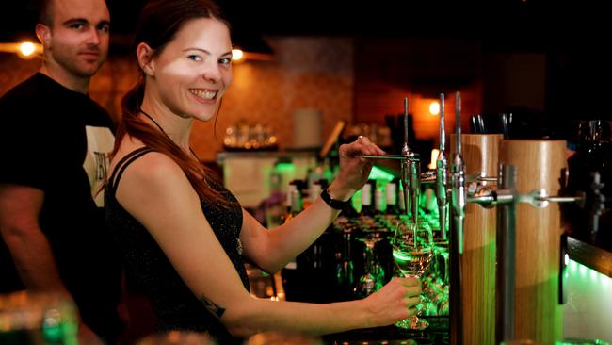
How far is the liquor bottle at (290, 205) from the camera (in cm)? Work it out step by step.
Opposite edges: (290, 182), (286, 223)
Actual size ≈ 18.9 cm
Size in the image = √((290 − 286)² + (223 − 182)²) = 41 px
Focal length ≈ 660 px
Depth = focal length × actual size / size in the image = 660 × 18.9 / 41 = 304.2 cm
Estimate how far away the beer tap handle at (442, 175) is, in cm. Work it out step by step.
Opposite edges: (441, 93), (441, 239)
Actual size ≈ 28.3 cm
Size in the image = 239 − 93 = 146 px
Depth = focal length × actual size / size in the image = 660 × 28.3 / 146 = 127.9 cm
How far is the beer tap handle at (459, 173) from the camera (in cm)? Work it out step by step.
Opposite edges: (459, 92), (459, 253)
Actual size ≈ 29.3 cm
Size in the image = 253 − 92 = 161 px
Depth = focal length × actual size / size in the image = 660 × 29.3 / 161 = 120.1 cm
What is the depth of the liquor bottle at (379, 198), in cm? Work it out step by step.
Opposite edges: (380, 182), (380, 212)
Actual size ≈ 12.6 cm
Size in the image = 212 − 182 = 30 px
Depth = focal length × actual size / size in the image = 660 × 12.6 / 30 = 277.2 cm
